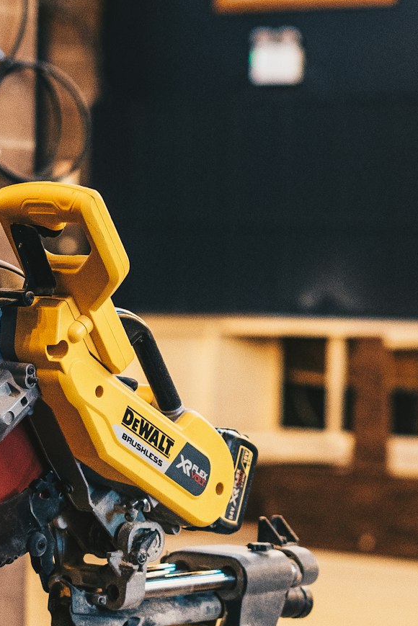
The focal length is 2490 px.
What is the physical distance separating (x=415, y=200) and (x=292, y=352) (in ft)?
6.10

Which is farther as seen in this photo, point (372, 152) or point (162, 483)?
point (372, 152)

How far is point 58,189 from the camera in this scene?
4.82m

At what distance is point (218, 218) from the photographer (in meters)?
20.8

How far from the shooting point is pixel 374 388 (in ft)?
53.9

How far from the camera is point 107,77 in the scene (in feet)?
73.0

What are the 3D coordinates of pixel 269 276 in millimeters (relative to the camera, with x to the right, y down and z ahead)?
(505, -299, 20646)

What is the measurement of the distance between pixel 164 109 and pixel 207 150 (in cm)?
52

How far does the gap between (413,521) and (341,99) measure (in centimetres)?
484

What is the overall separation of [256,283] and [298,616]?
14720 millimetres

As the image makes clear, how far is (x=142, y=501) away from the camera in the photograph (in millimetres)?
5215

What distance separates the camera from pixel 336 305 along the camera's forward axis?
20.5 metres

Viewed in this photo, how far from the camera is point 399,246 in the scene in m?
20.2

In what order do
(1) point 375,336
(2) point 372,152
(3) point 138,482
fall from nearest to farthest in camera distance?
(3) point 138,482 < (1) point 375,336 < (2) point 372,152

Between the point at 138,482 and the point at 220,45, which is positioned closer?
the point at 138,482

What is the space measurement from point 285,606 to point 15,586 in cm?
345

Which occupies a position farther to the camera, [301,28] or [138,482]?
[301,28]

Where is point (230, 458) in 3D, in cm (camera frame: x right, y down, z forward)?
(5, 33, 556)

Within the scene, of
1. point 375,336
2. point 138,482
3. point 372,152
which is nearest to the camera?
point 138,482

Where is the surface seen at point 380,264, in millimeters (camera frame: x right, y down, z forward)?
(1399, -393, 20263)

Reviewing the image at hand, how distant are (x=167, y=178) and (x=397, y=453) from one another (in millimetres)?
4152

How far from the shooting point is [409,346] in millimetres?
17886

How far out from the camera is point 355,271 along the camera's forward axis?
66.8 ft
